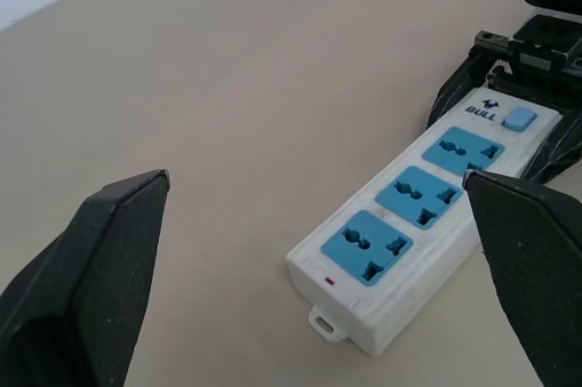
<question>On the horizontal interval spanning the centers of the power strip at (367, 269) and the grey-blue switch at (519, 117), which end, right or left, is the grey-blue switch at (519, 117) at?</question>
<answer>right</answer>
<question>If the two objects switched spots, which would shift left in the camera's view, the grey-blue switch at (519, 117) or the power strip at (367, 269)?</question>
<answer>the grey-blue switch</answer>
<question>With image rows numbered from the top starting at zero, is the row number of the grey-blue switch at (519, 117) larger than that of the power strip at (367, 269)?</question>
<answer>no</answer>
